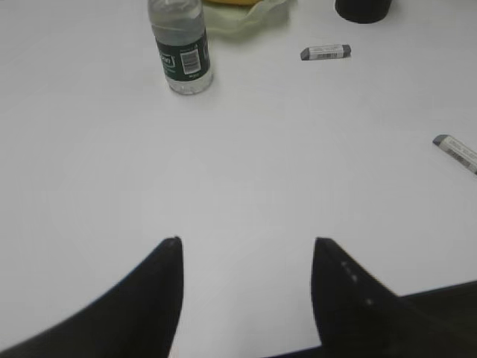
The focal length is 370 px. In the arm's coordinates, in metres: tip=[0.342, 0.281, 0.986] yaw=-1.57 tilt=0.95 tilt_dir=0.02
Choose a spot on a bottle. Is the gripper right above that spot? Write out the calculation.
Bottle: pixel (177, 24)
Spot straight below the gripper: (248, 355)
Error right in the image ~ -0.073 m
Error up in the image ~ 0.302 m
Image right, in the arm's axes = (cos(yaw), sin(yaw)) = (cos(-1.57), sin(-1.57)) = (0.001, -1.000)
Image up, in the arm's axes = (-sin(yaw), cos(yaw)) = (1.000, 0.001)
Move = error right * image right + error up * image up = -0.073 * (0.001, -1.000) + 0.302 * (1.000, 0.001) = (0.302, 0.073) m
Goal = tip + move = (0.342, 0.281) + (0.302, 0.073) = (0.644, 0.354) m
Distance to move = sqrt(0.302**2 + 0.073**2) = 0.311 m
Lined up (within 0.02 m)? 0.311 >= 0.02, so no
